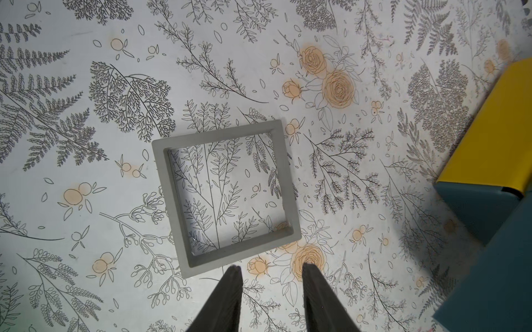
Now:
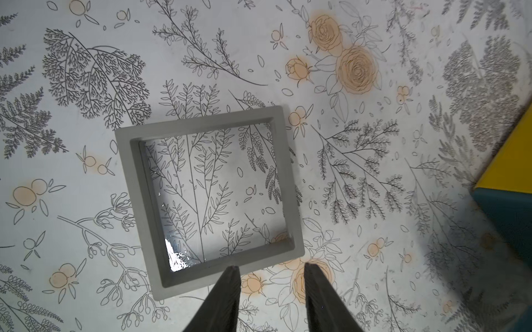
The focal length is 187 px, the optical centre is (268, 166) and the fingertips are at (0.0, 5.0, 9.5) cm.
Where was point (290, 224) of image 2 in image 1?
[289, 215]
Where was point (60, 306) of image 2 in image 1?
[101, 289]
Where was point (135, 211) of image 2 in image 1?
[164, 207]
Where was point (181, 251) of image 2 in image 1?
[200, 239]
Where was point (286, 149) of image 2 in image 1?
[285, 154]
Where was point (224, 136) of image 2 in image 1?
[234, 144]
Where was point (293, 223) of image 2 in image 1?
[291, 214]
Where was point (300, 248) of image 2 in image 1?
[298, 234]
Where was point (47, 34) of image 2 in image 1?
[93, 66]
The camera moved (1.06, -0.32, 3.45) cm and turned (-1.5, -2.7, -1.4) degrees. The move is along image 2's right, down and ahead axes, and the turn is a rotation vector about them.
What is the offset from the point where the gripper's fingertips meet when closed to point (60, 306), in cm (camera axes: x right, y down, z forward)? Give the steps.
Match in image 1: (101, 289)
Lens distortion: small
With the camera's turn undone = (101, 289) rotated by (1.5, 2.7, 1.4) degrees = (116, 274)
Parallax in x = 116 - 60 = 56 px
Pixels from centre = 116 - 268 = -152 px
Depth = (focal length × move right - pixels from centre × move ahead) / parallax = (187 × 1.06 - (-152) × 3.45) / 56 = (198.22 - (-524.4)) / 56 = 722.62 / 56 = 12.9 cm
Right of the camera ≈ -14.5 cm
Down from the camera ≈ 9.1 cm
From the fingertips = (right, down, depth) - fingertips = (-14.5, 9.1, 12.9) - (0.0, 5.0, 9.5) = (-14.5, 4.1, 3.4) cm
Is that point where the fingertips would close? no
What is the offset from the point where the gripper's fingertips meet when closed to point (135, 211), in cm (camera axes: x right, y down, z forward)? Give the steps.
Match in image 1: (164, 207)
Lens distortion: small
With the camera's turn undone = (164, 207) rotated by (1.5, 2.7, 1.4) degrees = (175, 199)
Parallax in x = 175 - 135 = 40 px
Pixels from centre = 175 - 268 = -93 px
Depth = (focal length × move right - pixels from centre × move ahead) / parallax = (187 × 1.06 - (-93) × 3.45) / 40 = (198.22 - (-320.85)) / 40 = 519.07 / 40 = 13.0 cm
Right of the camera ≈ -9.3 cm
Down from the camera ≈ 2.9 cm
From the fingertips = (right, down, depth) - fingertips = (-9.3, 2.9, 13.0) - (0.0, 5.0, 9.5) = (-9.3, -2.1, 3.5) cm
Is that point where the fingertips would close? no
